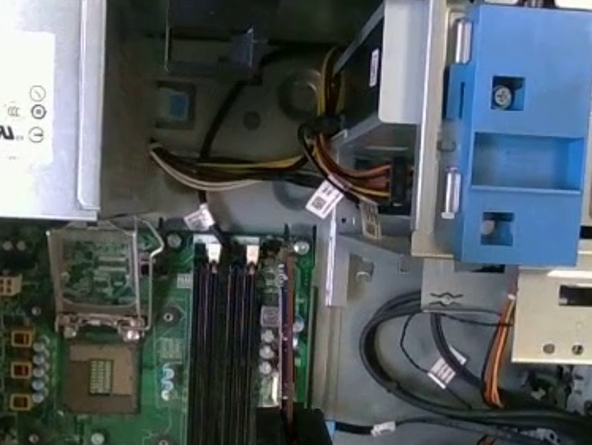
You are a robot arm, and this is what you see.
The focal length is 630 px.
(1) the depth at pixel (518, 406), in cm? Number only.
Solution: 35.4
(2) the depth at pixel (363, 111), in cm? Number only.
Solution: 24.2
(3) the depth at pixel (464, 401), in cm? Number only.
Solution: 37.9
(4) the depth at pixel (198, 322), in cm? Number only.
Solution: 34.6
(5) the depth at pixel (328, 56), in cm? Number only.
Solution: 32.9
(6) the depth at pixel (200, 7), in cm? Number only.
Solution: 20.7
